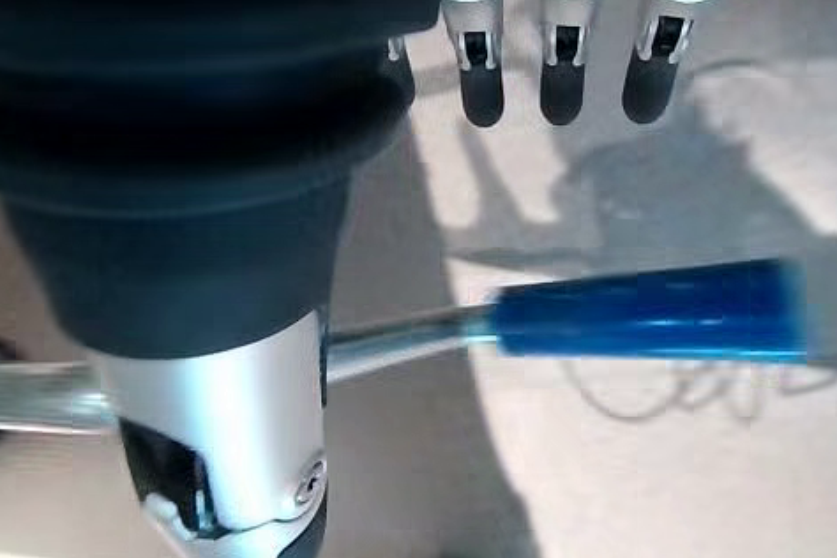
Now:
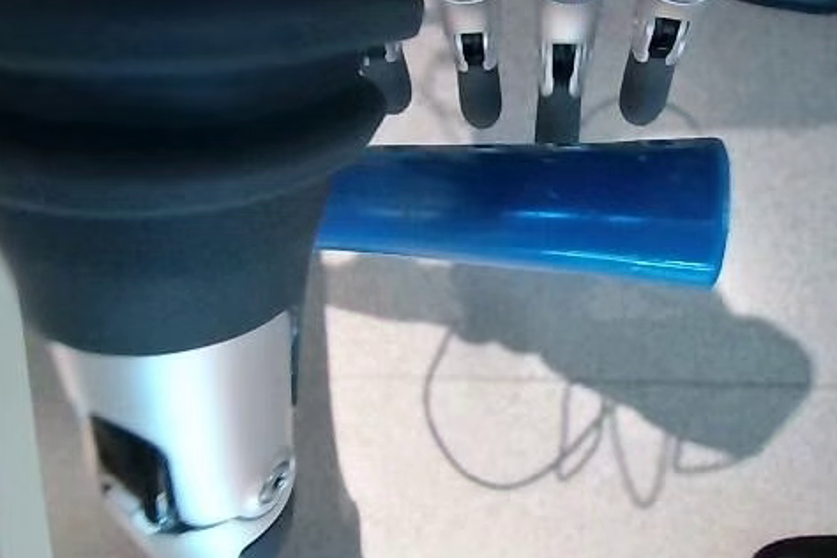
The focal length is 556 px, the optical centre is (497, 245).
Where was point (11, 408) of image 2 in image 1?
hidden
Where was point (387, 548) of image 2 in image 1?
[559, 534]
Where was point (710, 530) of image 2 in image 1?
out of view
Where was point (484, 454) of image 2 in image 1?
[630, 445]
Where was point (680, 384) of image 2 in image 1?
[807, 360]
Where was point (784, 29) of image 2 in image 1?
out of view
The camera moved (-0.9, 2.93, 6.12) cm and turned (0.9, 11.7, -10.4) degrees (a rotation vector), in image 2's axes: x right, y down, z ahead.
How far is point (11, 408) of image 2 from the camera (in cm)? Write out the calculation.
Same point in image 1: hidden, so can't triangulate
Depth by eye ≈ 25.4 cm
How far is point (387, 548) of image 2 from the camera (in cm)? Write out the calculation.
Same point in image 1: (559, 534)
Lens distortion: small
Without the rotation = (559, 534) rotated by (-0.9, -11.7, 10.4) degrees = (391, 544)
Disparity in x = 391 − 387 = 4 px, too small to triangulate
Depth by eye ≈ 50.3 cm
